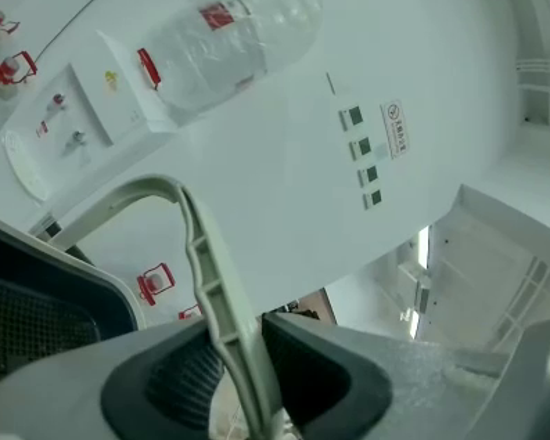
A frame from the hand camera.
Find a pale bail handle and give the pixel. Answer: x=212, y=295
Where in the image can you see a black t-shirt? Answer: not in frame
